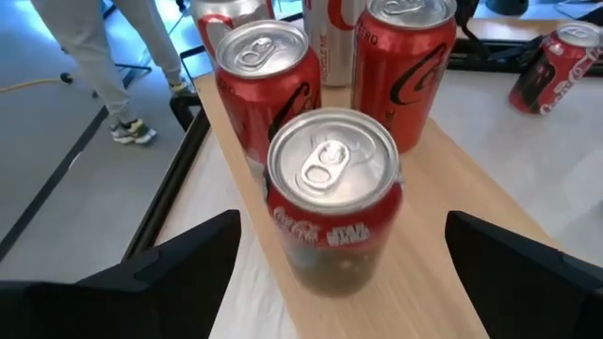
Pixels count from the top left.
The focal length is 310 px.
Find the distance between the red Coca-Cola can at (x=332, y=198) and the camera.
(a) 11.7 cm
(b) 50.0 cm
(c) 24.2 cm
=> (a) 11.7 cm
Find how much the red Coca-Cola can at (x=332, y=198) is above or below the end effector axis, per the wrist camera.
=> Up: 0.6 cm
